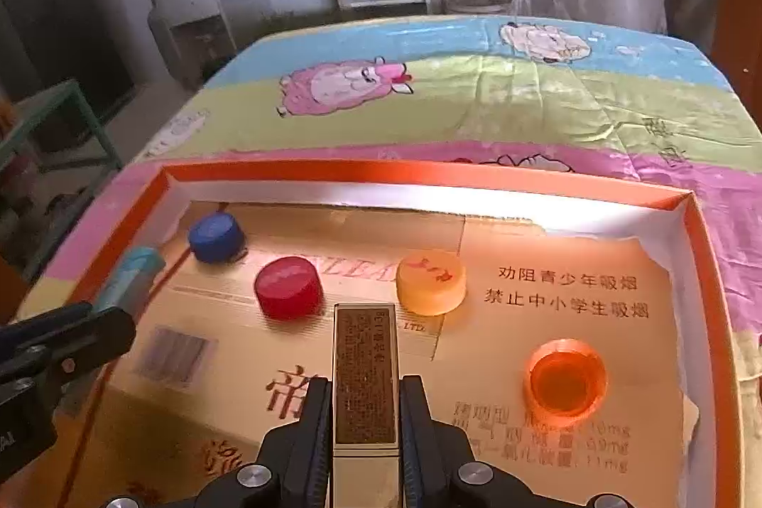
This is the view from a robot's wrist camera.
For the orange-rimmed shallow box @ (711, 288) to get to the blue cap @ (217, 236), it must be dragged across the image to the left.
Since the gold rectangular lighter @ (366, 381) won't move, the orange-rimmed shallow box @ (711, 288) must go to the left in the image to meet it.
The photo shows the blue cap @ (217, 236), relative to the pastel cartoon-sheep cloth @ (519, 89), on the left.
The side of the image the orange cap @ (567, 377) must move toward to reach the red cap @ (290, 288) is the left.
